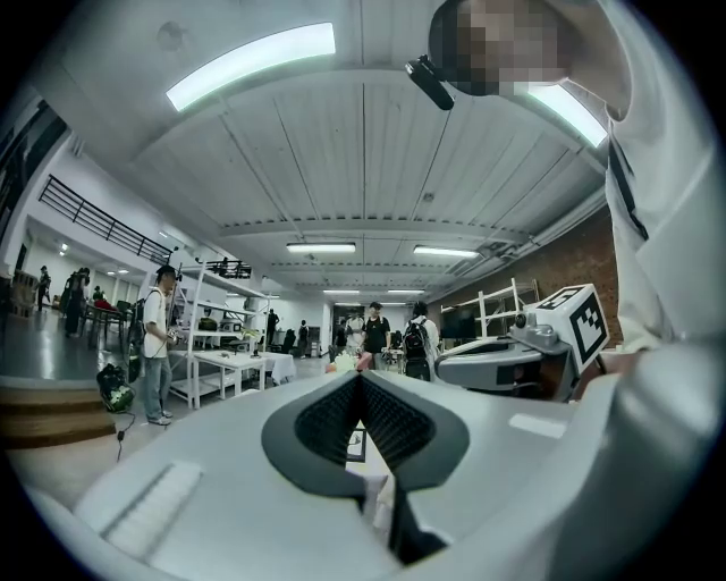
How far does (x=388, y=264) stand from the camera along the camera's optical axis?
458.7cm

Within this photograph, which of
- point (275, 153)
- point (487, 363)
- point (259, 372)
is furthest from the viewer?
point (259, 372)

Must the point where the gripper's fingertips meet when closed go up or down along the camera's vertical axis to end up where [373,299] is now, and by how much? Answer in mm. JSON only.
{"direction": "down", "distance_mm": 316}

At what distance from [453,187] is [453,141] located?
2.300 ft

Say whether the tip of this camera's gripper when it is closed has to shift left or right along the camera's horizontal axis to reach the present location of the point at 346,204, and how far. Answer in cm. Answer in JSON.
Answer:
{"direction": "left", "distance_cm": 18.4}

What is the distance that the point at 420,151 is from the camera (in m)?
1.466

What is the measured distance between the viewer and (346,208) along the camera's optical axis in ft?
7.958

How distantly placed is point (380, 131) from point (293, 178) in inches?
46.13

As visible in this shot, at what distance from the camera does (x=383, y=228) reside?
2.594 meters

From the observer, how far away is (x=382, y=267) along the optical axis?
4600mm

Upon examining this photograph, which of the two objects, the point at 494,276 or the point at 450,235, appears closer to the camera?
the point at 450,235

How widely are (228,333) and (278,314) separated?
10.142 ft

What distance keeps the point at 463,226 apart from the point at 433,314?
3.538 metres

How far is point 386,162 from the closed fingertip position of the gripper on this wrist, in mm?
2137

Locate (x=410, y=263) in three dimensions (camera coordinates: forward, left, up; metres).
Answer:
(4.464, -1.381, 0.638)

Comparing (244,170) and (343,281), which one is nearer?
(244,170)

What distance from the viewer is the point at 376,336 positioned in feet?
9.135

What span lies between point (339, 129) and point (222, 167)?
1.487 metres

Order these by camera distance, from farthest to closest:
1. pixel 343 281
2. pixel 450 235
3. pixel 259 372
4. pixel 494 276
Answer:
1. pixel 343 281
2. pixel 494 276
3. pixel 259 372
4. pixel 450 235

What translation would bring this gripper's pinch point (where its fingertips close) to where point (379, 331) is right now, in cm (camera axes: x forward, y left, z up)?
(268.0, -33.9, -68.8)

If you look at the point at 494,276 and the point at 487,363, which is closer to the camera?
the point at 487,363

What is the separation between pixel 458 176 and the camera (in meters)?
1.704

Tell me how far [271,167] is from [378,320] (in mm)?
2673

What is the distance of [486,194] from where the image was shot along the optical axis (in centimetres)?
189.1

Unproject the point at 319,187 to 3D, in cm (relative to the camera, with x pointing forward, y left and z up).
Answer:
(202.2, 51.1, 130.2)

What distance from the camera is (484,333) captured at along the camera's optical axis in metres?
3.207

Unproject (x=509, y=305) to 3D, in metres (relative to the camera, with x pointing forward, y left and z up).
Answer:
(3.168, -3.464, -0.420)
